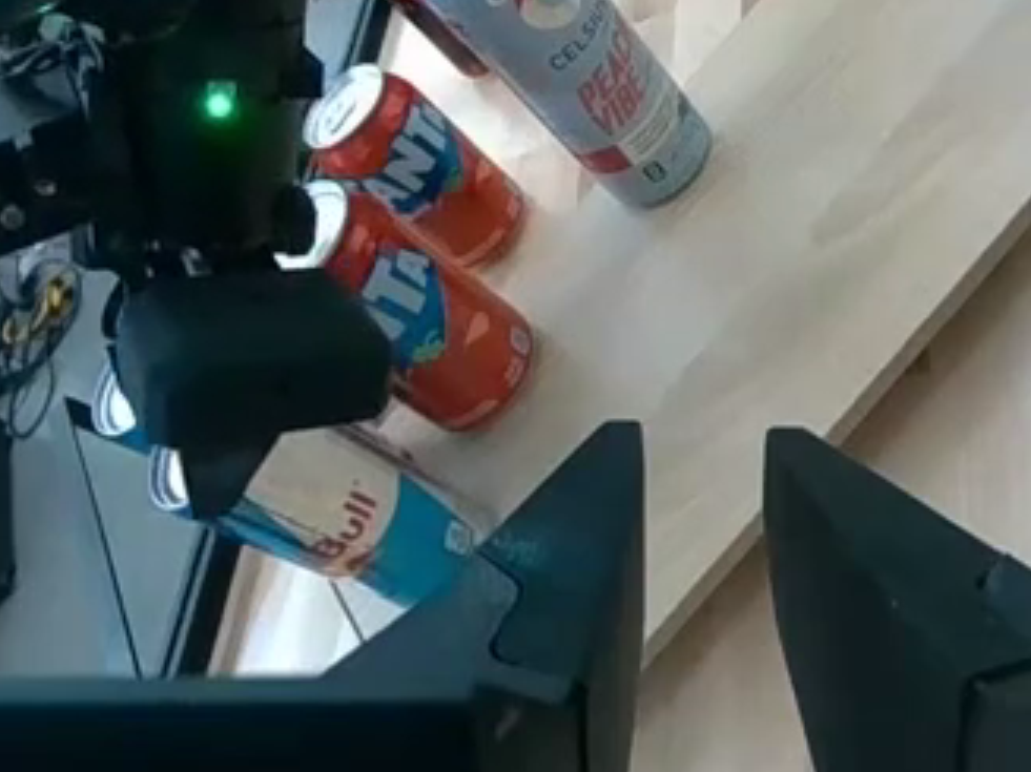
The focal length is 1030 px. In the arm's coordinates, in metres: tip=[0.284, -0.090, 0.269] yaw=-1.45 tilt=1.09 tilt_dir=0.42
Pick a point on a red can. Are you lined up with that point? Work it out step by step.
Red can: at (458, 332)
Where the gripper would land if it went straight down: below the picture
Gap right in the picture ~ -0.188 m
Gap up in the picture ~ 0.198 m
Picture right, in the arm's axes = (cos(yaw), sin(yaw)) = (cos(-1.45), sin(-1.45)) = (0.121, -0.993)
Picture up, in the arm's axes = (-sin(yaw), cos(yaw)) = (0.993, 0.121)
Move = gap right * picture right + gap up * picture up = -0.188 * (0.121, -0.993) + 0.198 * (0.993, 0.121) = (0.174, 0.211) m
Target = tip + move = (0.284, -0.090) + (0.174, 0.211) = (0.458, 0.121) m
Length of the move = sqrt(0.174**2 + 0.211**2) = 0.273 m
Lined up (within 0.02 m)? 0.273 >= 0.02, so no
